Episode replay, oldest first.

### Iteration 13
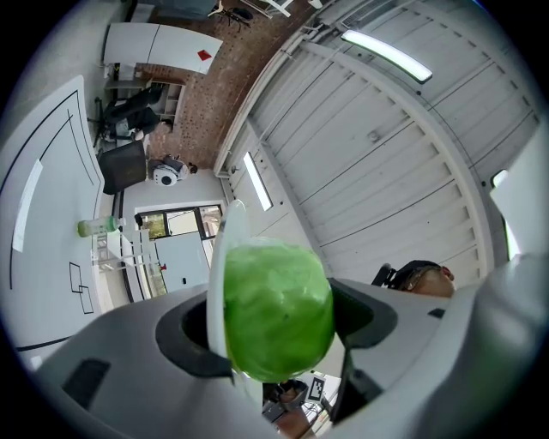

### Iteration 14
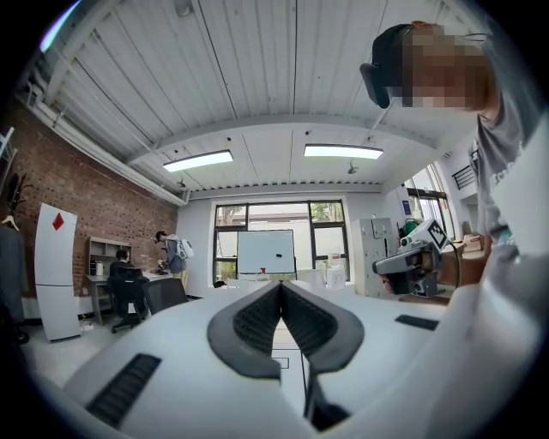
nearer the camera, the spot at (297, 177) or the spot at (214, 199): spot at (297, 177)
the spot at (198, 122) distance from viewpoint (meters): 1.3
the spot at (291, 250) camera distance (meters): 2.6
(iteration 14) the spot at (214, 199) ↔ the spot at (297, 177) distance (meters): 2.3
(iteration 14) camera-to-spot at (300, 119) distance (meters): 1.3
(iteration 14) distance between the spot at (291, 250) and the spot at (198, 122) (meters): 2.7
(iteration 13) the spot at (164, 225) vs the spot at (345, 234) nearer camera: spot at (345, 234)
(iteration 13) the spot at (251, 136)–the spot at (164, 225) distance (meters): 3.0
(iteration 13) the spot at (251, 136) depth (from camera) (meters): 2.6
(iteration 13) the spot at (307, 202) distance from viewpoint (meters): 1.9
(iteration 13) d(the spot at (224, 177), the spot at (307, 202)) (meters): 2.9
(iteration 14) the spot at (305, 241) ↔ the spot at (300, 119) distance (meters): 2.6
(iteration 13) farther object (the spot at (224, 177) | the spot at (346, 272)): spot at (224, 177)
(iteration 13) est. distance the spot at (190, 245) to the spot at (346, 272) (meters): 2.7
